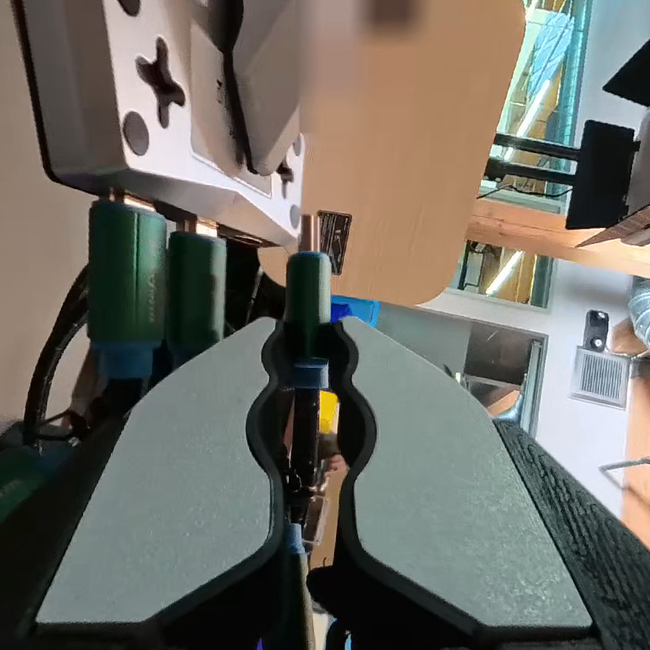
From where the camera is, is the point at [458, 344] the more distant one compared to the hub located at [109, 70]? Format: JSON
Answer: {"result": true}
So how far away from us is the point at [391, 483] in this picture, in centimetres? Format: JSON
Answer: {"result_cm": 8.1}
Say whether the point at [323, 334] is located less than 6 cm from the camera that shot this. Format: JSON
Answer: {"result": false}
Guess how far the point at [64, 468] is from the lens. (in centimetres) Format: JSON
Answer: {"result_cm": 8.3}
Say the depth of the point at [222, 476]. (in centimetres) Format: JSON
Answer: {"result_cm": 8.2}
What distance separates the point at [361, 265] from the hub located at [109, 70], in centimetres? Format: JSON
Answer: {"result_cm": 56.9}
